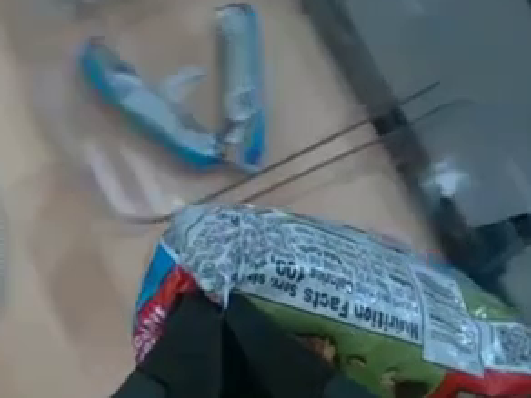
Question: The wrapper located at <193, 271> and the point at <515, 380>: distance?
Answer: Roughly 8.0 centimeters.

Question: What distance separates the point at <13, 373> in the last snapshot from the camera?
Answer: Roughly 36.4 centimeters.

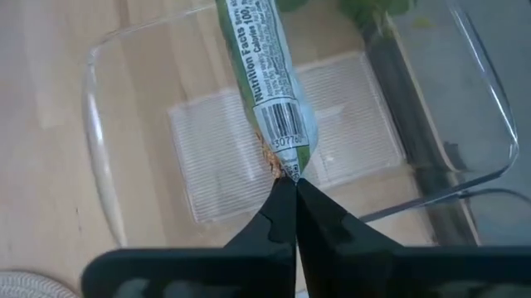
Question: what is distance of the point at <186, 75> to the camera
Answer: Roughly 27.0 centimeters.

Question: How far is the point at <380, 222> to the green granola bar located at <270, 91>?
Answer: Roughly 19.7 centimeters.

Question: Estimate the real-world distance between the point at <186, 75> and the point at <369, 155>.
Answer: Roughly 19.6 centimeters.

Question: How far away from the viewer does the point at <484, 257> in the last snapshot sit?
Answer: Roughly 3.4 centimeters.

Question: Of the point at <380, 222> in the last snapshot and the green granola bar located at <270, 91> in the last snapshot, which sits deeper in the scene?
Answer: The point at <380, 222> in the last snapshot.

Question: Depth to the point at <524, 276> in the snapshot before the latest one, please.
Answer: Roughly 52.4 centimeters.

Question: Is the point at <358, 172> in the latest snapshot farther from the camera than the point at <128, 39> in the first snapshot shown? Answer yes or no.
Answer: No.

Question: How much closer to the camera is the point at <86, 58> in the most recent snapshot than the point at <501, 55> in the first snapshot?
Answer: 31.0 centimeters.

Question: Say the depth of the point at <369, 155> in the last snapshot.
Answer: Roughly 25.7 centimeters.

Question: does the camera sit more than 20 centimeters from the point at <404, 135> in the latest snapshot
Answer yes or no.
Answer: Yes.

